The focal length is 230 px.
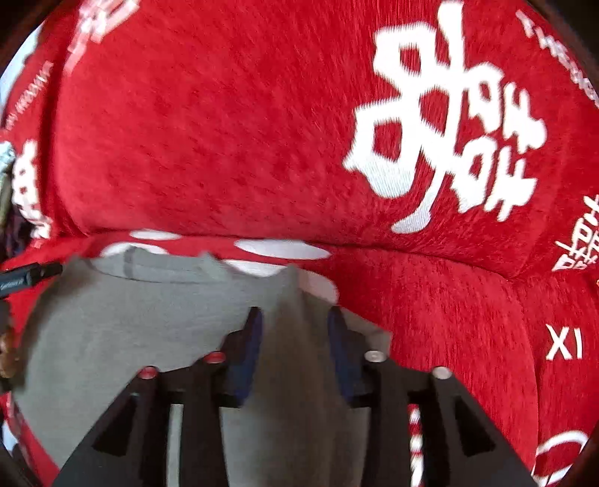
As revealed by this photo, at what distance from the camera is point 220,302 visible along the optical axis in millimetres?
191

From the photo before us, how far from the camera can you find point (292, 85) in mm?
122

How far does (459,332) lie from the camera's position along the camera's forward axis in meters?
0.163

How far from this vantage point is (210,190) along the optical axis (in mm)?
186

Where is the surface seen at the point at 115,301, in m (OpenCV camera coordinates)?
(-0.201, 0.052, 0.199)

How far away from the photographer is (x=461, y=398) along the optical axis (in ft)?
0.164

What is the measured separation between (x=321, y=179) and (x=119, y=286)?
25.0cm

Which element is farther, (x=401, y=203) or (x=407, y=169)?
(x=401, y=203)

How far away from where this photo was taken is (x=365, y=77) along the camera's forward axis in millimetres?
110

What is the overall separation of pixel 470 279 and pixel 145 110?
1.208 feet

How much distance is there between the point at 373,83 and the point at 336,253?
17.2cm

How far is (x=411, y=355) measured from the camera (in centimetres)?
15.6

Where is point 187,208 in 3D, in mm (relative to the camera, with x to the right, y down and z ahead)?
(-105, -46, 208)

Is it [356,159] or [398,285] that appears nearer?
[356,159]

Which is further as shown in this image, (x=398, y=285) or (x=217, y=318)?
(x=398, y=285)

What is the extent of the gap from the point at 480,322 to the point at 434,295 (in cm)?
6.2

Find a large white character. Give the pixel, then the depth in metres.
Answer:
[449, 131], 0.116 metres

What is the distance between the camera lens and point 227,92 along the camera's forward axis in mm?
130
